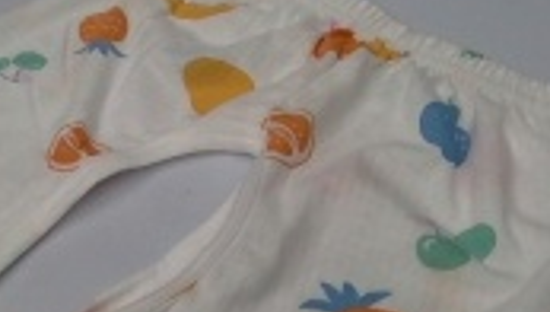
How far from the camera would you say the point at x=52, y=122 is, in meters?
I'd estimate 0.278 meters.
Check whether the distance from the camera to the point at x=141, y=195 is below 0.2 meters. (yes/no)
No
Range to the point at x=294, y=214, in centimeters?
Approximately 23.5 centimeters.
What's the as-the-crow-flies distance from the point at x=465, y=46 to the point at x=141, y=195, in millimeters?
Just about 160 millimeters.
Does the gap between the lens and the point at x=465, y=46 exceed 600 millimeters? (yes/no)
No
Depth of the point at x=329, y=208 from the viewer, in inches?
9.4 inches from the camera.
